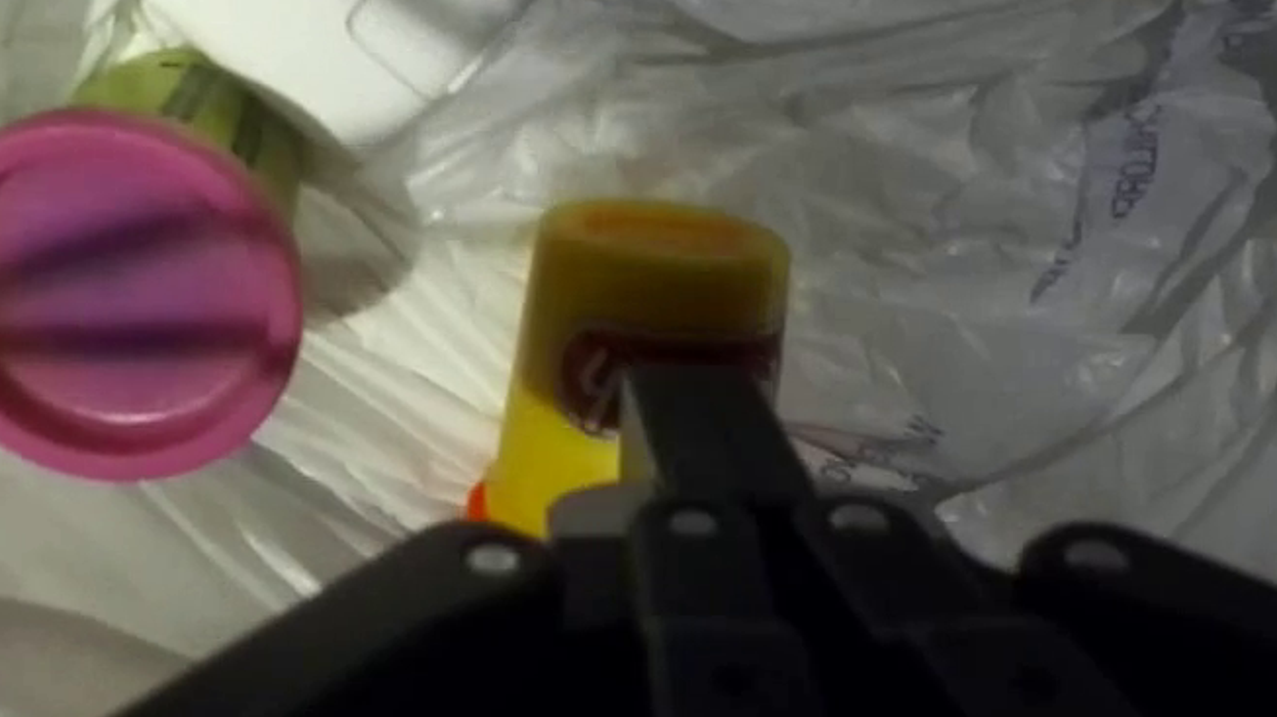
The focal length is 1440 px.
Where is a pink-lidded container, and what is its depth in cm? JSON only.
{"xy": [102, 253], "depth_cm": 17.8}
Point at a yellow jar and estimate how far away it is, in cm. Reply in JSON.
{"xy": [658, 272], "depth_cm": 18.0}
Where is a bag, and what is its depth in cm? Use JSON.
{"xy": [1215, 184], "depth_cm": 21.2}
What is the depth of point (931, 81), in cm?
21.1
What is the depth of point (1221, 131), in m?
0.208
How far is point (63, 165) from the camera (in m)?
0.174
